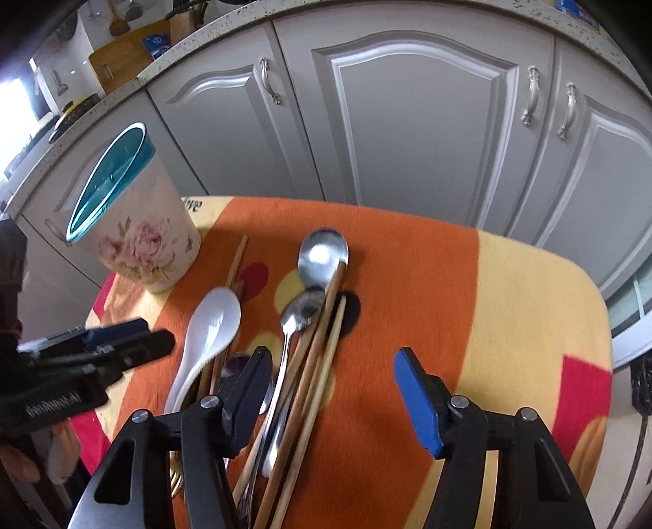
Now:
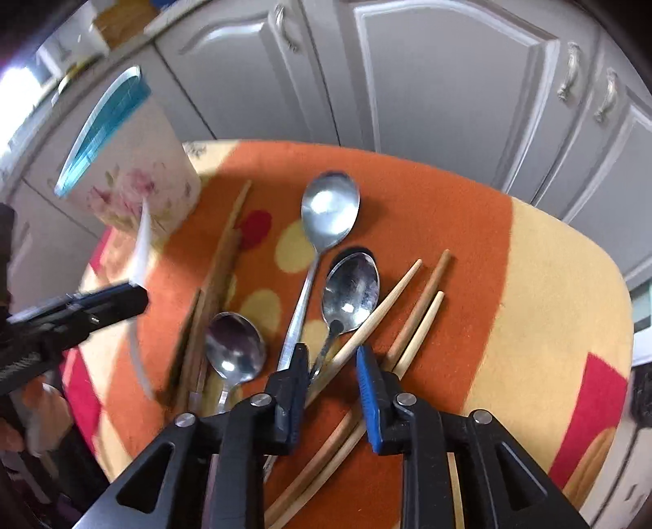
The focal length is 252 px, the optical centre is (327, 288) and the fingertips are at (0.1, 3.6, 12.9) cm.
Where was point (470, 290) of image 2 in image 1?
[446, 314]
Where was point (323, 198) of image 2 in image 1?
[315, 251]
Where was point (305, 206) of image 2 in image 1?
[302, 259]
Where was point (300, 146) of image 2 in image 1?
[290, 202]
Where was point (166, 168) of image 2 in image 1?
[171, 222]
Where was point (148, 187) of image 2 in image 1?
[155, 240]
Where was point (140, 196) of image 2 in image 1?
[148, 247]
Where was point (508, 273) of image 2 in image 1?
[479, 295]
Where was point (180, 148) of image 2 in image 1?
[180, 204]
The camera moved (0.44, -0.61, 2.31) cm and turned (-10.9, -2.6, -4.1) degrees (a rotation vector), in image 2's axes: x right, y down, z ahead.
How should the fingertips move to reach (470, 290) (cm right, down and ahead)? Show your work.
In image 1: (446, 314)
Lens distortion: too large to triangulate
Depth: about 12.8 cm
Right of the camera: about 8.2 cm
Down from the camera: about 0.1 cm
From the fingertips = (right, down, depth) - fingertips = (8.2, 0.1, 12.8) - (0.1, 3.6, 12.9) = (8.1, -3.5, -0.1) cm
Would the fingertips close on that exact spot? no
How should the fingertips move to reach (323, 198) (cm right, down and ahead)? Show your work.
In image 1: (315, 251)
Lens distortion: small
Corrected for the turn = (315, 251) rotated by (10.9, 2.6, 4.1) degrees = (331, 200)
Shift in x = 331 - 323 = 8 px, too small to triangulate
Depth: about 15.1 cm
Right of the camera: about -0.3 cm
Down from the camera: about -5.7 cm
From the fingertips = (right, down, depth) - fingertips = (-0.3, -5.7, 15.1) - (0.1, 3.6, 12.9) = (-0.4, -9.3, 2.2) cm
Would the fingertips close on that exact spot? no
